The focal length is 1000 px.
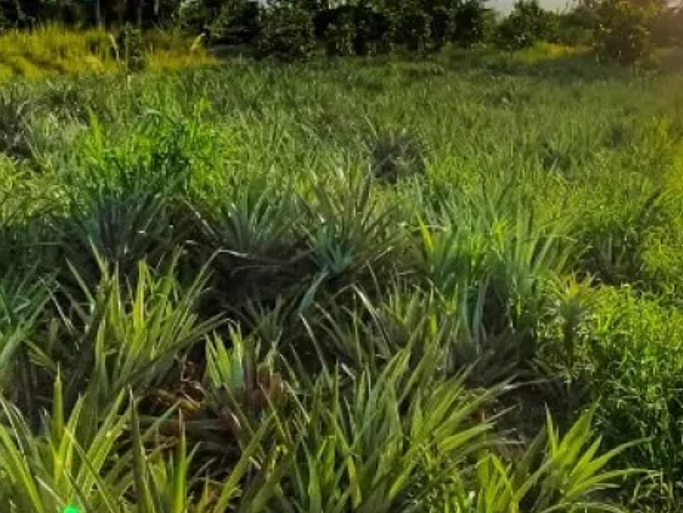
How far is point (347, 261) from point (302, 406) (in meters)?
1.43

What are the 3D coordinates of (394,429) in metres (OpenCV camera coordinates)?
(0.15, 0.48, 2.85)

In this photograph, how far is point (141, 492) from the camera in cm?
244

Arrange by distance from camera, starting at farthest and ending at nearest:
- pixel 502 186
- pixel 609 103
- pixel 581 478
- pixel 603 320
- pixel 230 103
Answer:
pixel 609 103
pixel 230 103
pixel 502 186
pixel 603 320
pixel 581 478

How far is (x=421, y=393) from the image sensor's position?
3.09 m

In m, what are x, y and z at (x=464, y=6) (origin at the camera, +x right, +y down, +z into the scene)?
(5.38, -11.00, 43.03)

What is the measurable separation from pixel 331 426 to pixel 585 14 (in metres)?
50.0

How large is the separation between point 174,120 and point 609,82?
17014 millimetres

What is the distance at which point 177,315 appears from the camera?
3682 millimetres

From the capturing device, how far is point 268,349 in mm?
3947

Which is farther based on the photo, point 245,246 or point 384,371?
point 245,246

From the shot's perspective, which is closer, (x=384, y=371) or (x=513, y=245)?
(x=384, y=371)

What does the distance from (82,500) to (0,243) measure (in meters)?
2.46

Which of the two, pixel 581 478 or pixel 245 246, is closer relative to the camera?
pixel 581 478

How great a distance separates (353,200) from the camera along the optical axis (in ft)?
15.5

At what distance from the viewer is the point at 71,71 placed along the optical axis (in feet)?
79.3

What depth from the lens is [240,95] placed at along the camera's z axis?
41.6 feet

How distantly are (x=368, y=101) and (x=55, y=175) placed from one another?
24.3 feet

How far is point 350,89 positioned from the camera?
625 inches

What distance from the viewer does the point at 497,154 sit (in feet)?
23.0

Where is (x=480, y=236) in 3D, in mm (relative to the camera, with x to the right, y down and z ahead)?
(609, -87, 4339)

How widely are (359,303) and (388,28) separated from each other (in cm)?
3697

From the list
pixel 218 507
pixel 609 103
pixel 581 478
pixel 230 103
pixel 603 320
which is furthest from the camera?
pixel 609 103
